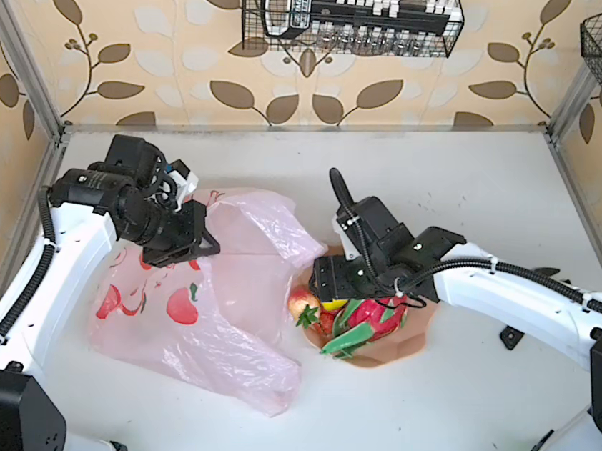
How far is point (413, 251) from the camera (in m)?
0.627
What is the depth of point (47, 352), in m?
0.463
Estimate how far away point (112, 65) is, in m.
1.127
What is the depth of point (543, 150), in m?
1.192
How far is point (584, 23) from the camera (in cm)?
86.2
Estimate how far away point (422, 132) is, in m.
1.235
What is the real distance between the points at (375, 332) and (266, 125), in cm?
59.2
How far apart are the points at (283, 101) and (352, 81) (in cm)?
16.2
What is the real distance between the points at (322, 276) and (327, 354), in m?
0.138
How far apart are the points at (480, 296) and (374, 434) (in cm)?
39.2
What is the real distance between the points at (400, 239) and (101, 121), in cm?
84.4
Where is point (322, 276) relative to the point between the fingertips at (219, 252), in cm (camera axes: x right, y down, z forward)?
15.2, 3.6, -0.1
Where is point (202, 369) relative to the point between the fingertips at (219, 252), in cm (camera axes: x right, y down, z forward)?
-2.2, 16.4, -2.9
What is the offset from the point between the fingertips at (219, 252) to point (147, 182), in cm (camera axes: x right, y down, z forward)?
-8.0, -10.5, -11.7
